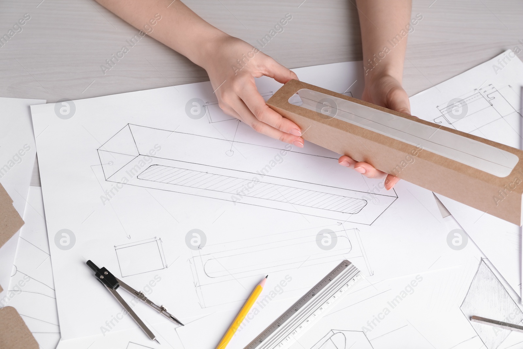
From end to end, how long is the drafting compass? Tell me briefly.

It's about 12.3 cm long.

